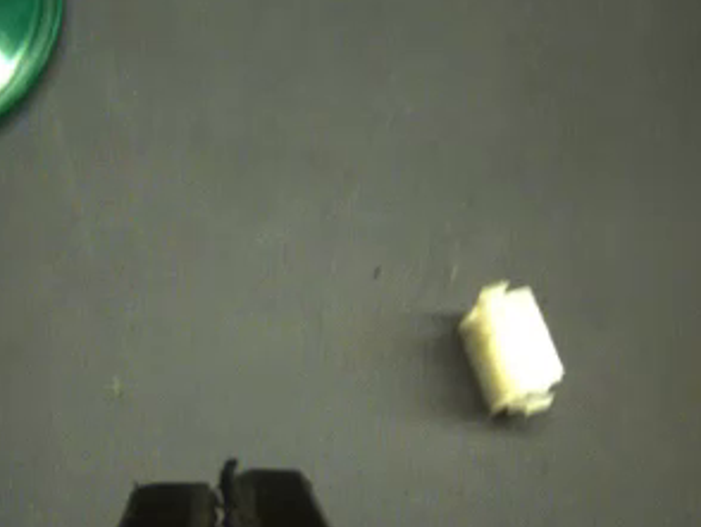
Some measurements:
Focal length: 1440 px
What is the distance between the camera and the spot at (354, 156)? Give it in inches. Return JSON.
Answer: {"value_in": 15.6}
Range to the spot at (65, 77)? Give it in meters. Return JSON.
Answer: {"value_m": 0.395}
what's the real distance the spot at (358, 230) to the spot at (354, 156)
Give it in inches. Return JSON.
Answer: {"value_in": 0.9}
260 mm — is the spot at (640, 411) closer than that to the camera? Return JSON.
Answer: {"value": false}
